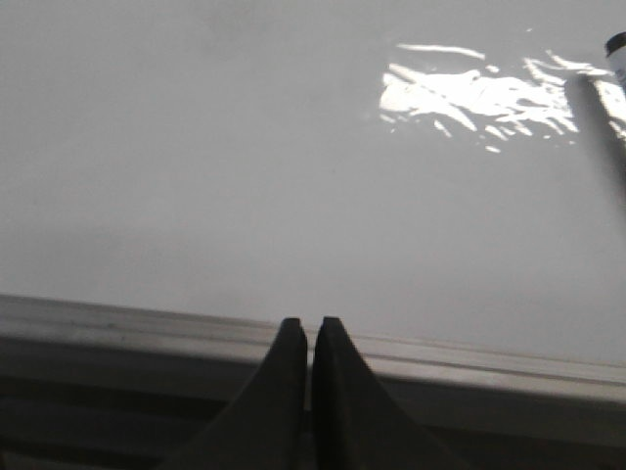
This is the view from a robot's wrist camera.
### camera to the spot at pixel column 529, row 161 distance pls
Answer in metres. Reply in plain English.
Seen from the camera, the spot at pixel column 529, row 161 lies at a depth of 0.235 m.

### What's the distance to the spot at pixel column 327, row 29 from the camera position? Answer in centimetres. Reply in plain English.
The spot at pixel column 327, row 29 sits 24.7 cm from the camera.

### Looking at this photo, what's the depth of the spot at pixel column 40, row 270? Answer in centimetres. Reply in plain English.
Relative to the camera, the spot at pixel column 40, row 270 sits at a depth of 22.6 cm.

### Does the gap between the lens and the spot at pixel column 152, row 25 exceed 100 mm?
Yes.

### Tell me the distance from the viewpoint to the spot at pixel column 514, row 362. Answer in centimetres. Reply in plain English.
The spot at pixel column 514, row 362 is at a depth of 21.8 cm.

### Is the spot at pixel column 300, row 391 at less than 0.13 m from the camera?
Yes.

